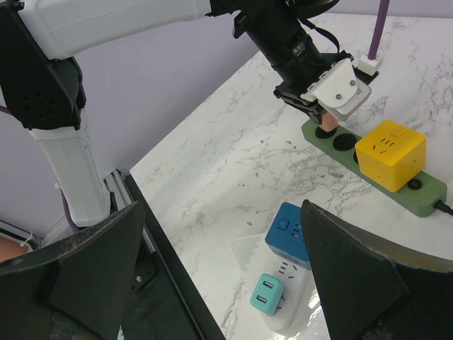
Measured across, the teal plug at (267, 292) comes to 33 mm.
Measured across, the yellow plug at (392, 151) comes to 83 mm.
